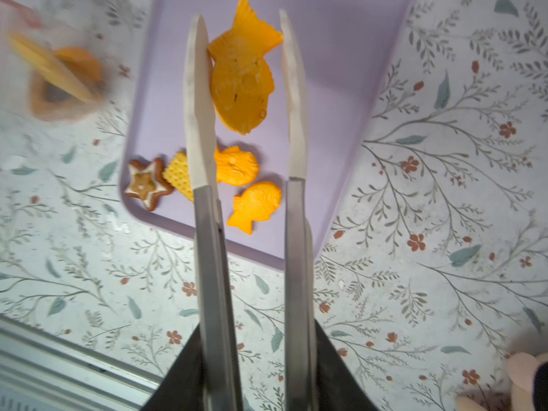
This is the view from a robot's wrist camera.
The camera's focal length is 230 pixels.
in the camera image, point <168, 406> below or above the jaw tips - Below
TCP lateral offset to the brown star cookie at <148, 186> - Left by 11.2 cm
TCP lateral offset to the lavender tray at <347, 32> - Right by 8.1 cm
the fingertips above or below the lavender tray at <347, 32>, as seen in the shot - Below
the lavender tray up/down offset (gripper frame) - Up by 12.5 cm
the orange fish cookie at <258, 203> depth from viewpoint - 22.6 cm
